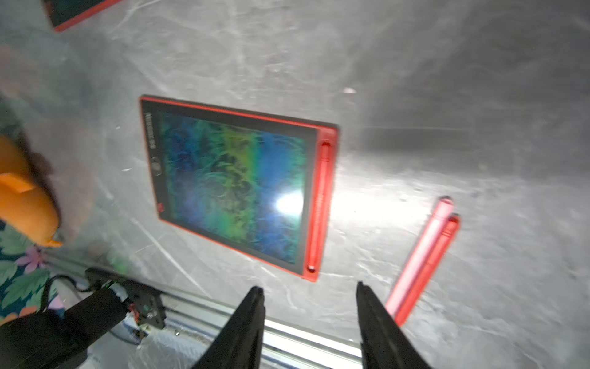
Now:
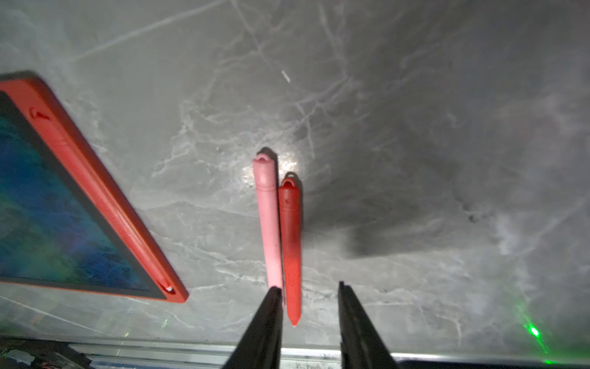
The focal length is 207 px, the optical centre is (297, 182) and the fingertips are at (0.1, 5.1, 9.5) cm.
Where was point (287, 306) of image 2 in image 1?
[399, 309]
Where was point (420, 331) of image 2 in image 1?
[504, 366]
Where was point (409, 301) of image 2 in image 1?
[504, 333]
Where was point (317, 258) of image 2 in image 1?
[445, 275]
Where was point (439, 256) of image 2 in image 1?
[541, 299]
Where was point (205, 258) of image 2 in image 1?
[355, 252]
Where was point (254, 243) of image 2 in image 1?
[402, 251]
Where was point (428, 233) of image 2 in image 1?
[537, 278]
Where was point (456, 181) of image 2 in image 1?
[567, 247]
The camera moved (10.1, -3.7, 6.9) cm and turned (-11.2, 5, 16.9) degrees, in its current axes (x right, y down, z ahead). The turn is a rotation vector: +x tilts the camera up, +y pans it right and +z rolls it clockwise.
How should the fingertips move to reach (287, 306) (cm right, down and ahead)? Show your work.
Match in image 1: (399, 309)
Lens distortion: small
Corrected for the turn = (399, 309) rotated by (11.2, -5, -16.9) degrees = (394, 228)
Shift in x = 394 - 287 = 107 px
Pixels from centre = 394 - 297 = 97 px
Depth = (focal length * move right - pixels from centre * move ahead) / shift = (207 * 10.1 - 97 * 6.9) / 107 = (2090.7 - 669.3) / 107 = 1421.4 / 107 = 13.3 cm
Right of the camera ~ -0.7 cm
Down from the camera ~ 7.4 cm
Offset = (right, down, depth) - fingertips = (-0.7, 7.4, 13.3) - (0.1, 5.1, 9.5) = (-0.8, 2.3, 3.8) cm
If I closed now, would that point be between the fingertips? no
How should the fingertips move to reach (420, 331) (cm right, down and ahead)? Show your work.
Match in image 1: (504, 366)
Lens distortion: small
Corrected for the turn = (504, 366) rotated by (11.2, -5, -16.9) degrees = (482, 243)
Shift in y = 243 - 331 = -88 px
Pixels from centre = 243 - 182 = 61 px
Depth = (focal length * move down - pixels from centre * move ahead) / shift = (207 * (-3.7) - 61 * 6.9) / (-88) = (-765.9 - 420.9) / (-88) = -1186.8 / (-88) = 13.5 cm
Right of the camera ~ 8.0 cm
Down from the camera ~ 9.1 cm
Offset = (right, down, depth) - fingertips = (8.0, 9.1, 13.5) - (0.1, 5.1, 9.5) = (7.9, 4.0, 4.0) cm
If I closed now, would that point be between the fingertips? no
